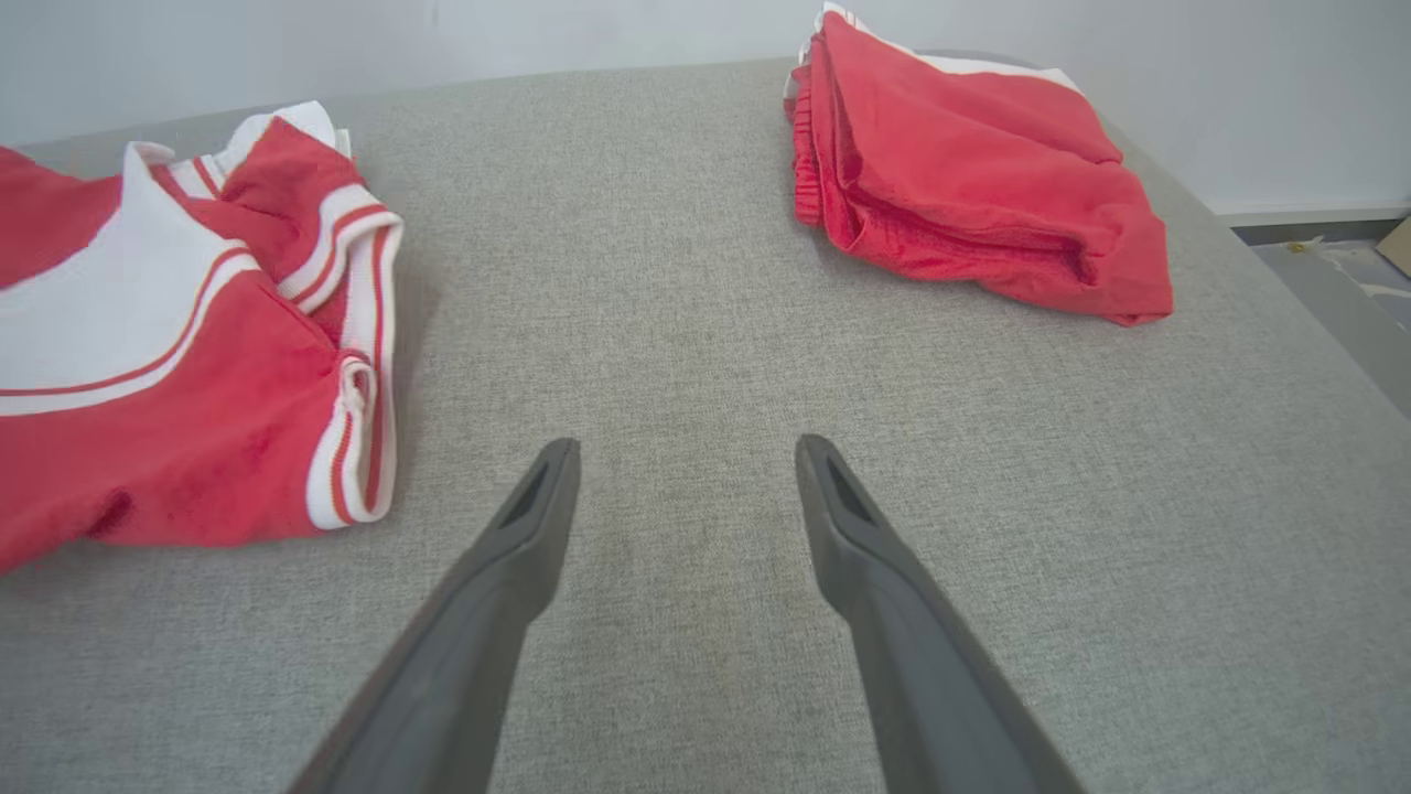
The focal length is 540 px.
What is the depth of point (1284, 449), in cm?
18.8
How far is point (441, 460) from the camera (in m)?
0.178
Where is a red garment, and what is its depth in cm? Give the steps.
Location: (967, 185)
Edges: (791, 117), (1163, 227)
Apparent span = sqrt((1163 - 791)^2 + (227 - 117)^2) = 388 px
Actual span: about 15.6 cm
Depth = focal length * actual span / apparent span = 540 * 15.6 / 388 = 21.7 cm
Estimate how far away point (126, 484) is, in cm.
14.3
